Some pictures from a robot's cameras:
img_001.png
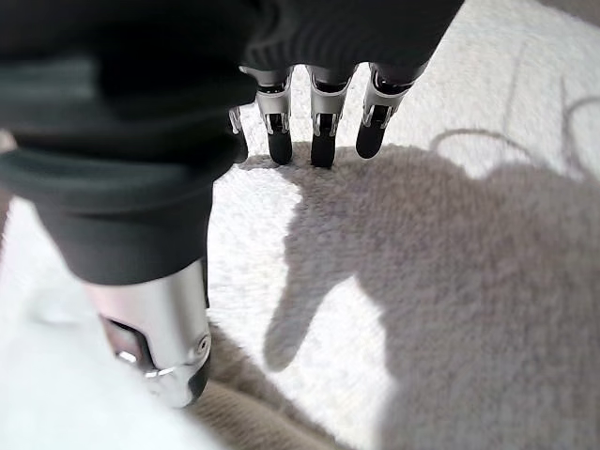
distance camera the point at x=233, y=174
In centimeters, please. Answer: 18.1 centimetres.
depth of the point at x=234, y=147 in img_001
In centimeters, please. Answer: 6.3 centimetres.
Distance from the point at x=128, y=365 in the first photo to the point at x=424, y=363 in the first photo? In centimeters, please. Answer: 10.8 centimetres.
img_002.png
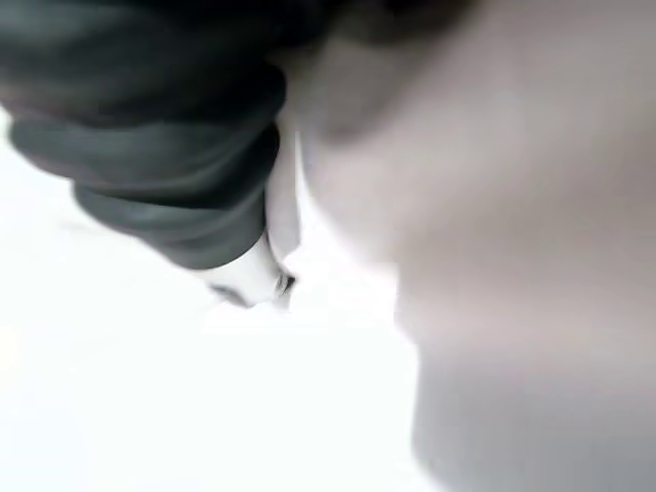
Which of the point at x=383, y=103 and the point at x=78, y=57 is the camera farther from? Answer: The point at x=383, y=103.
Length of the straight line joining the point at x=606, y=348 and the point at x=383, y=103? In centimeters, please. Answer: 8.9 centimetres.
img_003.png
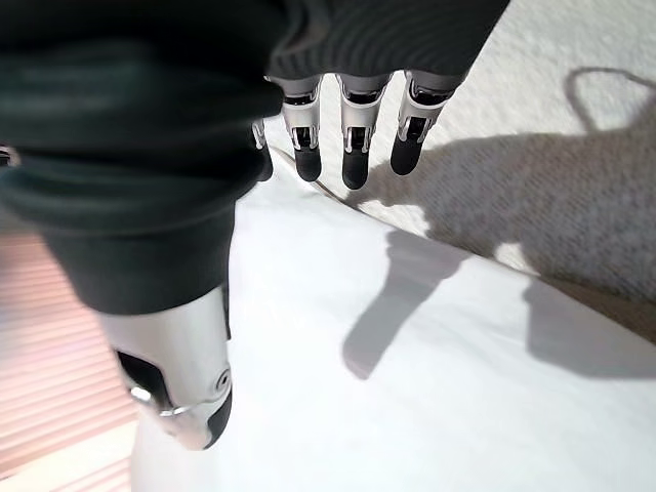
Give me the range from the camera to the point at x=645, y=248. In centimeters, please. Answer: 15.2 centimetres.
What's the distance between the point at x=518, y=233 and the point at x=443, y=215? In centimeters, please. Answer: 4.4 centimetres.
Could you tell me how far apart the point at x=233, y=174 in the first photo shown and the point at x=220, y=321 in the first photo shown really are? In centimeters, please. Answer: 8.8 centimetres.
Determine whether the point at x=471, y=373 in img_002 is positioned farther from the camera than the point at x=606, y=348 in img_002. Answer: Yes.
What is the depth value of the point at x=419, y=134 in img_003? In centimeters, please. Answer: 15.1 centimetres.
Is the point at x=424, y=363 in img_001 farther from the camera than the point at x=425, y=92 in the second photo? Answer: Yes.
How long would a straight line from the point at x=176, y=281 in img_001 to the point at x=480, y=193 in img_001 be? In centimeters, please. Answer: 14.8 centimetres.
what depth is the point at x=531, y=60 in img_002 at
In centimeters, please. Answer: 10.8 centimetres.
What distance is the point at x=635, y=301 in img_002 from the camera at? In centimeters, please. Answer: 9.2 centimetres.
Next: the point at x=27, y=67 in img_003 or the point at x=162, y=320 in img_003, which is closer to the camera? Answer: The point at x=27, y=67 in img_003.
